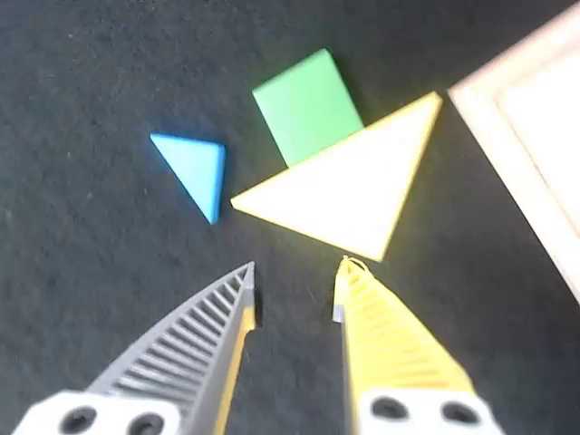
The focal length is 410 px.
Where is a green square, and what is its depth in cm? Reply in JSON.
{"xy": [308, 108], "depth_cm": 16.5}
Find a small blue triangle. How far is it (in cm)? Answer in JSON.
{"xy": [195, 167], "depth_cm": 18.3}
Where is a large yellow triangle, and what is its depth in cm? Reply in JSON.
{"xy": [349, 190], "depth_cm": 16.7}
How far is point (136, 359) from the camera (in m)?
0.087
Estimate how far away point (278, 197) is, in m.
0.175
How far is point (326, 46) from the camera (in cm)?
16.7
